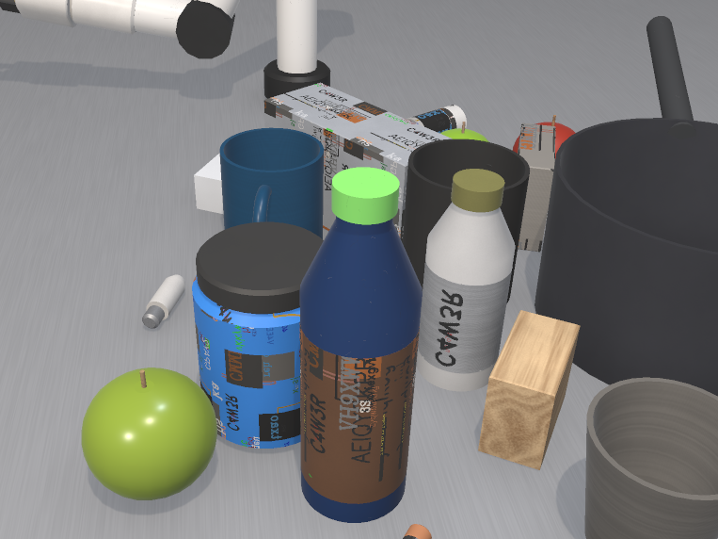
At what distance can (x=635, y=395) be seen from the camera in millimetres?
447

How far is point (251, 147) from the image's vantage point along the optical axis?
693mm

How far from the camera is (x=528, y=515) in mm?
465

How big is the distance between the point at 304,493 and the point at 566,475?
15.1 cm

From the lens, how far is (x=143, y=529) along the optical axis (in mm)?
449

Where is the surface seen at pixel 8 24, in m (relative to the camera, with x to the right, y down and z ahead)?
(-0.465, -0.325, 1.140)

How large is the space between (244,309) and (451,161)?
25.1 cm

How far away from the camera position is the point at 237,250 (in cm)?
47.1

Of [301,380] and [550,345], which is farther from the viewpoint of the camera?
[550,345]

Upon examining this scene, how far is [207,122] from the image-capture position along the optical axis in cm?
89.3

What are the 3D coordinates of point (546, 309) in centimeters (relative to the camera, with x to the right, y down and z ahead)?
(13.1, 2.8, 59.7)

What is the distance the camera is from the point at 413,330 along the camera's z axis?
405mm

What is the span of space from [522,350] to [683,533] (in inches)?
5.36

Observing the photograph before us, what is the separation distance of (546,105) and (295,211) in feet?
1.42

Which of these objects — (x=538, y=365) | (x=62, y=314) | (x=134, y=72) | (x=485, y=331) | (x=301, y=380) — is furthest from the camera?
(x=134, y=72)

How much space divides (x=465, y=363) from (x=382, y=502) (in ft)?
0.39

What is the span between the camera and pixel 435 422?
52.5 cm

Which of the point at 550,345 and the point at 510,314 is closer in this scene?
the point at 550,345

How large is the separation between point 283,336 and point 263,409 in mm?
51

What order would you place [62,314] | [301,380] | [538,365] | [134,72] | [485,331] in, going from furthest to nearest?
[134,72] > [62,314] > [485,331] > [538,365] > [301,380]

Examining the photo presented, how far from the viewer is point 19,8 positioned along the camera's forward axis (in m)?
0.86

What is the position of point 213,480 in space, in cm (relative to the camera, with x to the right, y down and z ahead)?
(-8.2, 11.8, 48.0)

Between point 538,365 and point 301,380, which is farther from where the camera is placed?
point 538,365
